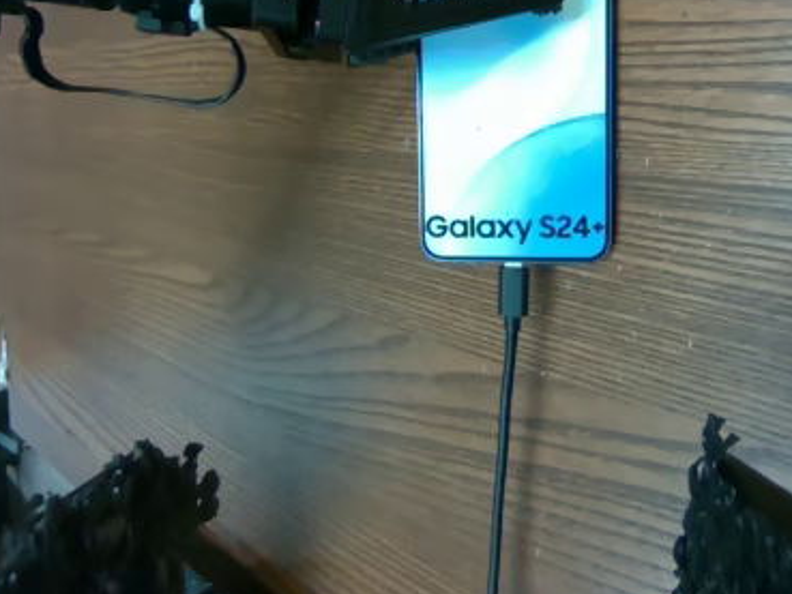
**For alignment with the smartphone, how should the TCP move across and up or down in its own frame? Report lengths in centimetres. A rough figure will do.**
3 cm right, 1 cm up

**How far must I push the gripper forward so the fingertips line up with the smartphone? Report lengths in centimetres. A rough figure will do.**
21 cm

